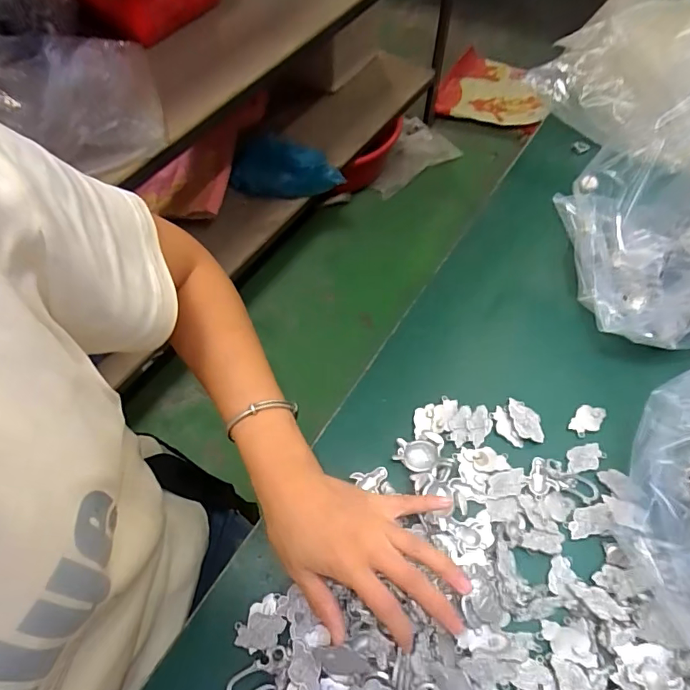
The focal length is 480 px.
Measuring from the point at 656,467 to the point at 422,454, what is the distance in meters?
0.165

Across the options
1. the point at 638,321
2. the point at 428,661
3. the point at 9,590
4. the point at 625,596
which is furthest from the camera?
the point at 638,321

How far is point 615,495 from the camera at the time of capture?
39.4 cm

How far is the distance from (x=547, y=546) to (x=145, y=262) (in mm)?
358

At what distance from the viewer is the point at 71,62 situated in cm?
85.9

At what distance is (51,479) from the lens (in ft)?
0.675

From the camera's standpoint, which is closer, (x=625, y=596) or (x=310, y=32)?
(x=625, y=596)

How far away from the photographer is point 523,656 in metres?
0.324

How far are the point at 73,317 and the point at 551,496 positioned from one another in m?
0.370

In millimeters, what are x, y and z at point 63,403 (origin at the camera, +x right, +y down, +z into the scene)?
(-137, 29, 222)

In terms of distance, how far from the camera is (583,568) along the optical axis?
36.7 cm

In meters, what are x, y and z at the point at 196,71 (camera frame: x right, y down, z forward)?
(-0.280, -0.508, 0.908)

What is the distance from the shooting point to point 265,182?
1252mm

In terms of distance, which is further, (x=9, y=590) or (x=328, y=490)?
(x=328, y=490)

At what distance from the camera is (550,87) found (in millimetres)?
624

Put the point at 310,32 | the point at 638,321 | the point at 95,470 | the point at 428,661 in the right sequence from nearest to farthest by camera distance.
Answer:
the point at 95,470, the point at 428,661, the point at 638,321, the point at 310,32

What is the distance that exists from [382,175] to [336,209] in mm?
210

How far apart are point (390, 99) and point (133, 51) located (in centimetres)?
79.3

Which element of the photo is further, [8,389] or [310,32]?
[310,32]

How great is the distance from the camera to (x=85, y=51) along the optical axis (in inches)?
33.93

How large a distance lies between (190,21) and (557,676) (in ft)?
3.622

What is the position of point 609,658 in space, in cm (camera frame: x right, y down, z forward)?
(17.8, 21.2, 31.9)

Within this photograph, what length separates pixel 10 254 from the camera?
0.664 feet
